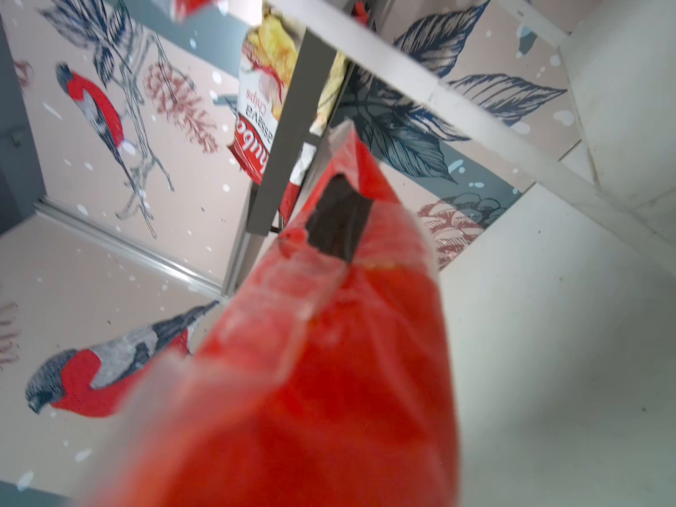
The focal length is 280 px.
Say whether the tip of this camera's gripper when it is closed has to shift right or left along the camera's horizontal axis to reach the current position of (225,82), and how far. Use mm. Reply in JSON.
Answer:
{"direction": "left", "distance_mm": 199}

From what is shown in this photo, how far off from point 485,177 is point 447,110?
43.9 cm

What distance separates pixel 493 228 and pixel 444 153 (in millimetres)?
150

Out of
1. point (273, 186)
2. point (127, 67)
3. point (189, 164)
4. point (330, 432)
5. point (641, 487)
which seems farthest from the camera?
point (189, 164)

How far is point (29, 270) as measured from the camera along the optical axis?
68.8 centimetres

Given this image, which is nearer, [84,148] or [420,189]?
[420,189]

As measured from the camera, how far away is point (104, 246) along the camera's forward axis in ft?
2.589

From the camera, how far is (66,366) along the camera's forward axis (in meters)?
0.620

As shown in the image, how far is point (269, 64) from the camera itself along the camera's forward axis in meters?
0.355

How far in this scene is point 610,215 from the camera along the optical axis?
133mm

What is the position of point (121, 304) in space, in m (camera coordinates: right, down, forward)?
(-0.548, 0.121, 0.732)

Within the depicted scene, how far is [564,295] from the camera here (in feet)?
1.056

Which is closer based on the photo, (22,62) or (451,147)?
(451,147)

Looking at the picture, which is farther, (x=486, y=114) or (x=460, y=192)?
(x=460, y=192)

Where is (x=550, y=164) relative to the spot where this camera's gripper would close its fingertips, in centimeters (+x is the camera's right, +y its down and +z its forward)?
(9.4, -8.6, 2.9)

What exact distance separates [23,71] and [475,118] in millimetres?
870

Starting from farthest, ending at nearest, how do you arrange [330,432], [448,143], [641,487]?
[448,143] > [641,487] > [330,432]

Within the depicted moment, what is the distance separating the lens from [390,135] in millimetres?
498

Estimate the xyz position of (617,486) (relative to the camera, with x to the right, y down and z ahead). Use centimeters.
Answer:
(21.5, 16.8, 21.8)

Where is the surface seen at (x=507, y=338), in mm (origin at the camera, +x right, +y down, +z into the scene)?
(221, 103, 369)

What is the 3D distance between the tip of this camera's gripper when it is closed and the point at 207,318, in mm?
803

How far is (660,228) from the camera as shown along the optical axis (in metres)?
0.133

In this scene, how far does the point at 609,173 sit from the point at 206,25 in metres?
0.556

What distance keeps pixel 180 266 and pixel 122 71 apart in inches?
18.07

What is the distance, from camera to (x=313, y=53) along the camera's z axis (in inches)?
11.40

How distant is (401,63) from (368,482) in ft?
0.426

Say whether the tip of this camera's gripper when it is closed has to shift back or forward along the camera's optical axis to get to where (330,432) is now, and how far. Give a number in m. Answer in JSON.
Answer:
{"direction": "back", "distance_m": 0.018}
